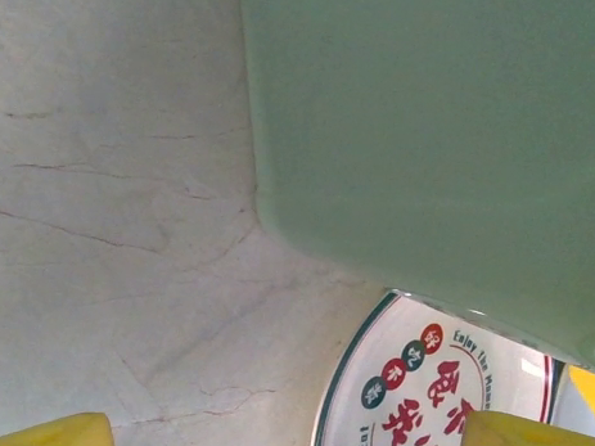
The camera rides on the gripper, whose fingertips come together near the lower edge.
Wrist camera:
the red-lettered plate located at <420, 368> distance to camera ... 10.5 in
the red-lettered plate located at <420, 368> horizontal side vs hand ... right
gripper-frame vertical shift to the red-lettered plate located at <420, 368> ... 4.0 in down
